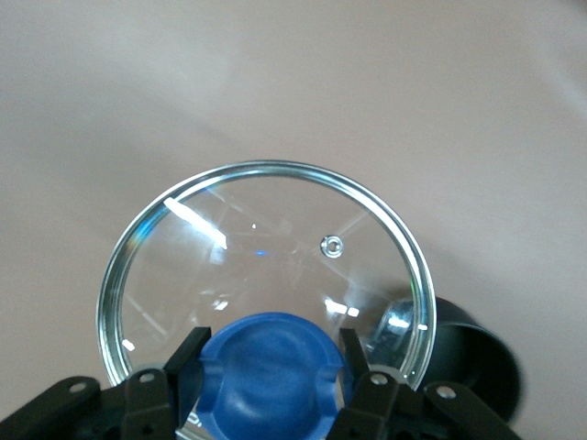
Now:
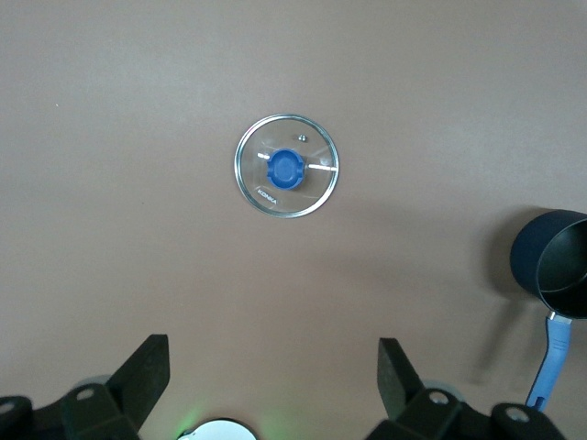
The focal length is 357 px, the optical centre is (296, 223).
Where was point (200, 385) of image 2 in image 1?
out of view
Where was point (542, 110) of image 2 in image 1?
[452, 164]
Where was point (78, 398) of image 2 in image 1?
on the gripper
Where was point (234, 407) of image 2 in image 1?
out of view
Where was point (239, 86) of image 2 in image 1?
[70, 19]
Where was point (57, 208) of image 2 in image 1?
out of view
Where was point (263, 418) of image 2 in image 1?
out of view
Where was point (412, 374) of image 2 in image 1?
on the gripper
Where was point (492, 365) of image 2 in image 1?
out of view
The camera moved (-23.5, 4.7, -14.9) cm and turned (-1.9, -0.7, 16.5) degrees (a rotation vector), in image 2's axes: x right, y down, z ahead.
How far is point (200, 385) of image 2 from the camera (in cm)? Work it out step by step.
Same point in image 1: out of view, so can't triangulate
Depth ≈ 68.6 cm
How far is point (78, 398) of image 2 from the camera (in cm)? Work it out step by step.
Same point in image 1: it moves with the camera, so can't triangulate
Depth ≈ 10.2 cm
